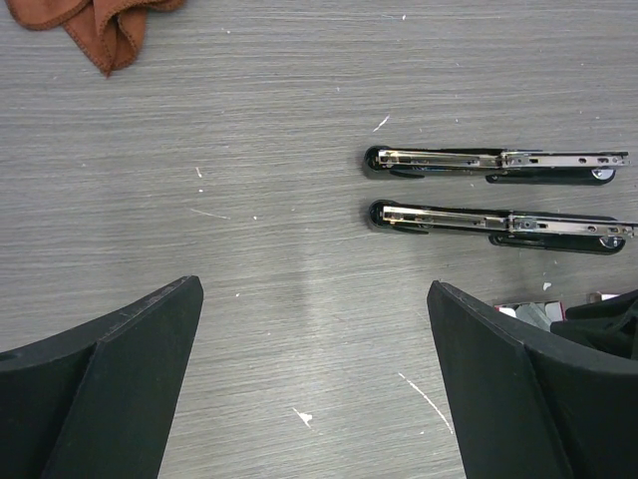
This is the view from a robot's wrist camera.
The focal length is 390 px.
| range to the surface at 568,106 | 43.4 cm |
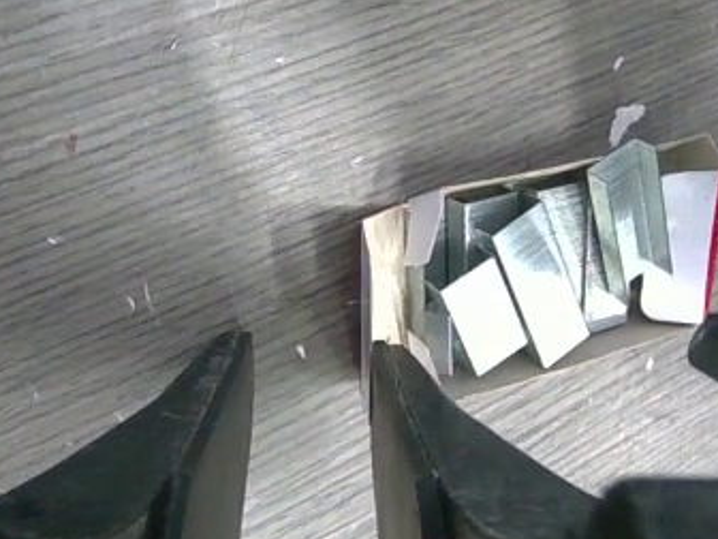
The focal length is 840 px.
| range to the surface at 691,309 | 18.2 cm |
